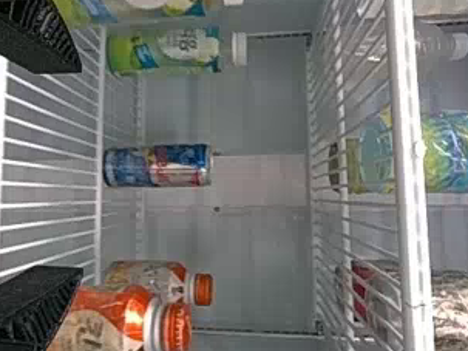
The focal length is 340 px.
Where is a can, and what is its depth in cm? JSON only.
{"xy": [161, 166], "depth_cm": 39.5}
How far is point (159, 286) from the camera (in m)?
0.388
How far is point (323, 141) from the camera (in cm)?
47.8
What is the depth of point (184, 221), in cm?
56.5
